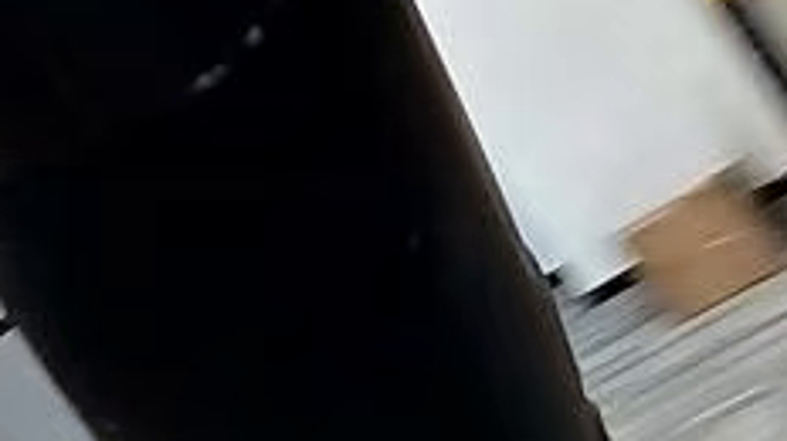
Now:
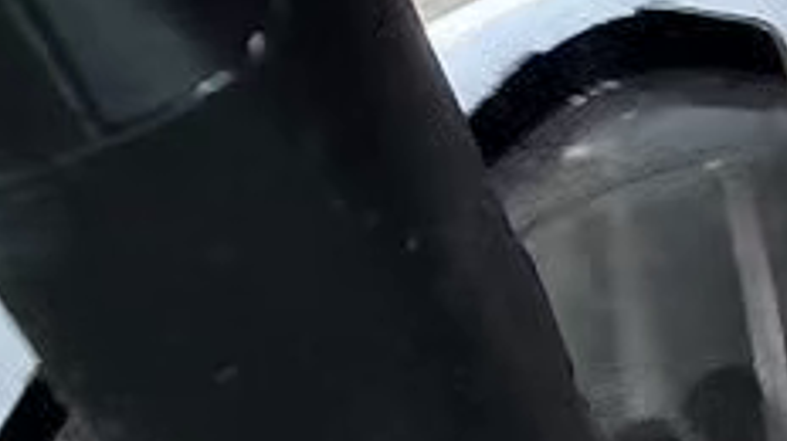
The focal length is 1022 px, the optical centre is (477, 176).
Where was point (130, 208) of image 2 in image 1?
on the gripper
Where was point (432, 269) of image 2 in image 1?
on the gripper
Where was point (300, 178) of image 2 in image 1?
on the gripper
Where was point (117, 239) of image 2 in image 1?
on the gripper
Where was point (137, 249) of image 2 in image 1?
on the gripper
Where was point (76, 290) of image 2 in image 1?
on the gripper
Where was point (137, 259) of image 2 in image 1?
on the gripper
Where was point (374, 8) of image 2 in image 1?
on the gripper
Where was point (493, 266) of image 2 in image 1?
on the gripper
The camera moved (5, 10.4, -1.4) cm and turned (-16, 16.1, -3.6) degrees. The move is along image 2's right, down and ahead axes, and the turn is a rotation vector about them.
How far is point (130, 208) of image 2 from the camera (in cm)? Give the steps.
Match in image 1: it moves with the camera, so can't triangulate
Estimated depth ≈ 6.2 cm
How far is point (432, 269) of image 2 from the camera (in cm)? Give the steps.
Match in image 1: it moves with the camera, so can't triangulate
Estimated depth ≈ 7.8 cm
